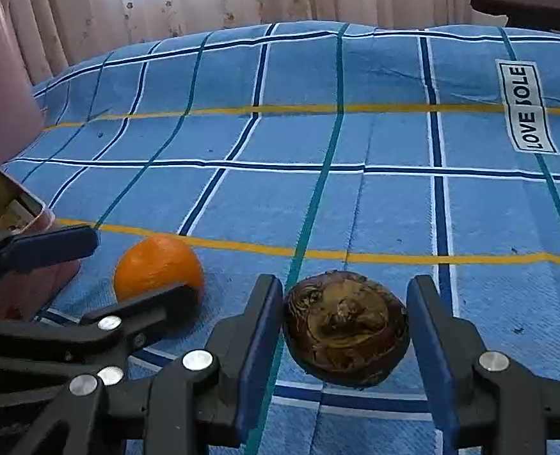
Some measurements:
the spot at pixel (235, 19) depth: 1.180m
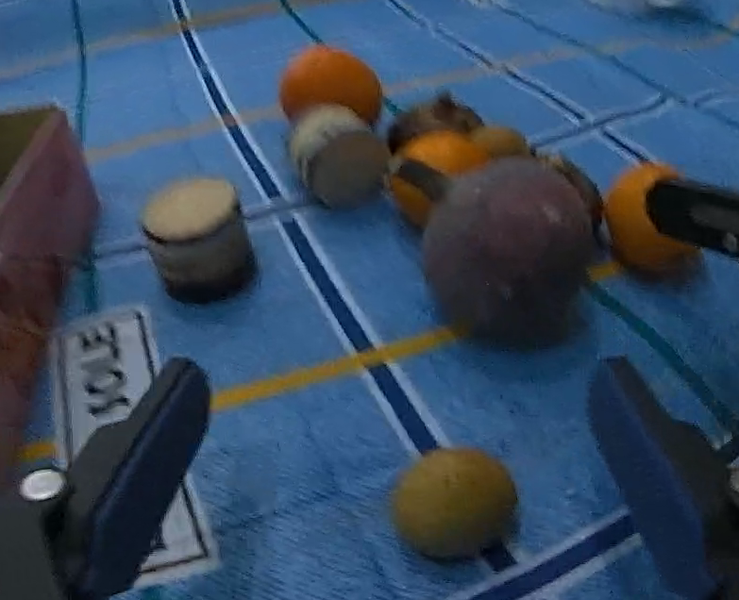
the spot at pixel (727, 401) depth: 0.142m
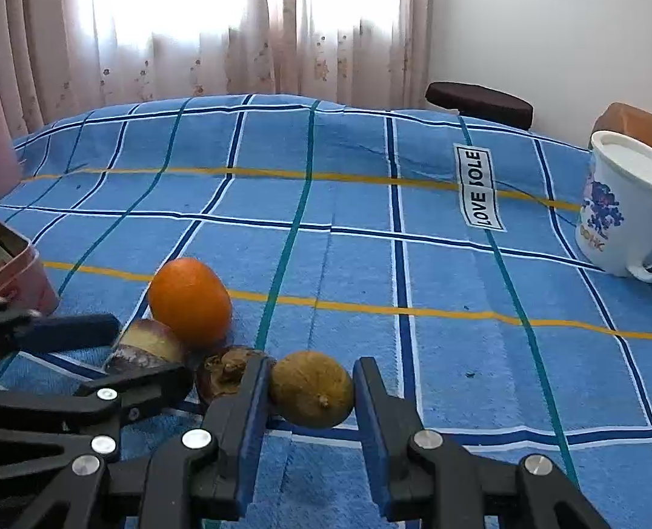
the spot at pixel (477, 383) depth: 0.163m
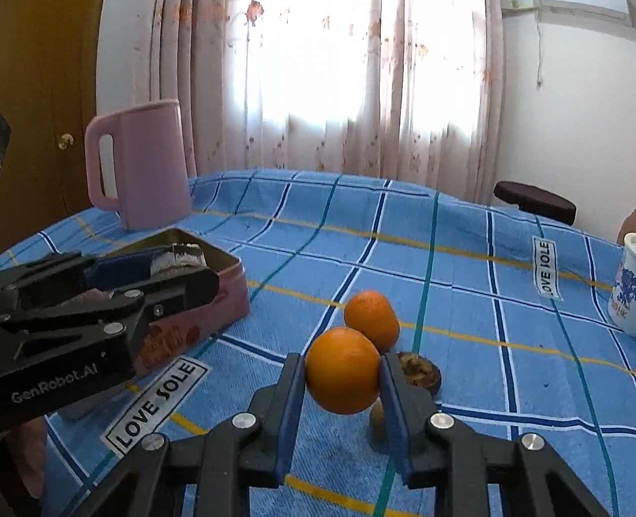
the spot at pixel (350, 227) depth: 0.416m
